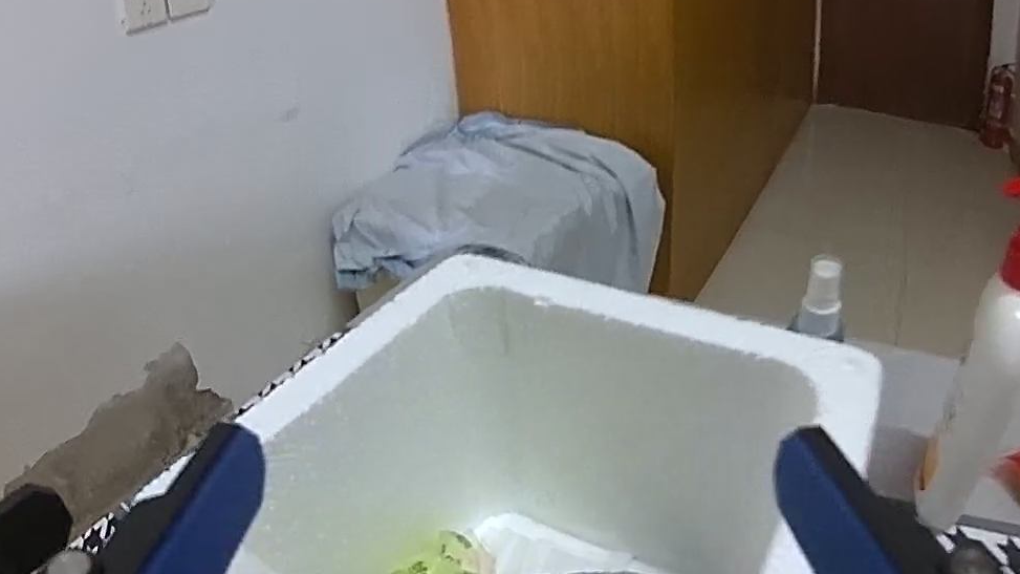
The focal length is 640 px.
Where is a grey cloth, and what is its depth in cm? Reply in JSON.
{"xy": [530, 193], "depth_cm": 130.5}
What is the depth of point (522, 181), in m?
1.352
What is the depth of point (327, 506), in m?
0.208
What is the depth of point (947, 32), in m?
2.855
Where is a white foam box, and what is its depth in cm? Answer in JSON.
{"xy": [624, 421], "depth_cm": 25.0}
